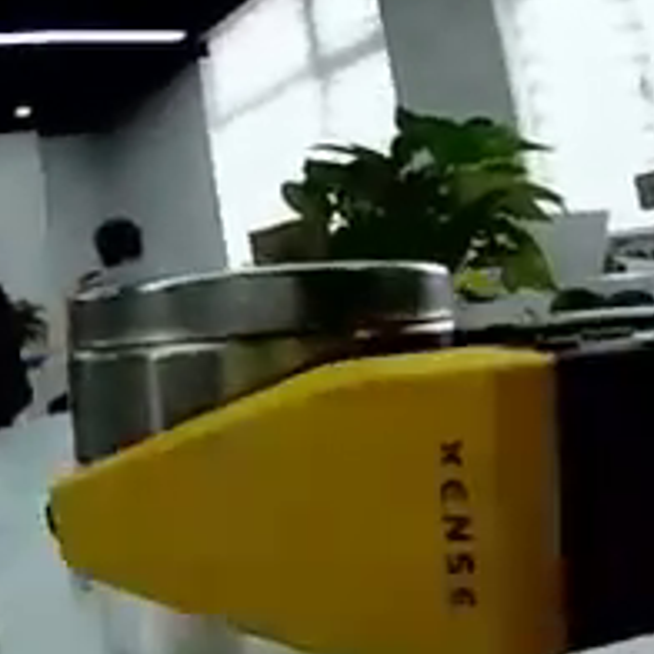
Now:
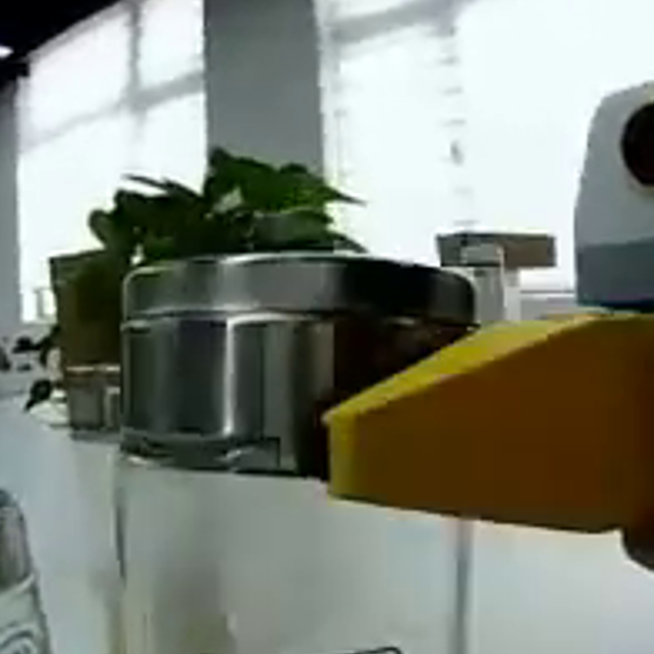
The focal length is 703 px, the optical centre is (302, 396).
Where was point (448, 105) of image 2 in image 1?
[629, 41]
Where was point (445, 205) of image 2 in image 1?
[639, 144]
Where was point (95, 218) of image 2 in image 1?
[287, 190]
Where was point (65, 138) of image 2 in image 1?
[253, 112]
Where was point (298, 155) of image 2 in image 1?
[484, 107]
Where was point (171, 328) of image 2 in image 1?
moved
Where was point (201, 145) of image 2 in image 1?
[390, 105]
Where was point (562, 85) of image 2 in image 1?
out of view
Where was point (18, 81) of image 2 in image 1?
[199, 62]
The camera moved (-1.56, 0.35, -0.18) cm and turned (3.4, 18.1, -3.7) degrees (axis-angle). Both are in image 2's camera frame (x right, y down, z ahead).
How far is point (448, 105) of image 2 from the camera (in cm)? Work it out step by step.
Match in image 1: (629, 41)
Lens distortion: too large to triangulate
Depth by eye ≈ 237.8 cm
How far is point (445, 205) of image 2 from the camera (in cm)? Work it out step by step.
Match in image 1: (639, 144)
Lens distortion: too large to triangulate
Depth by eye ≈ 245.2 cm
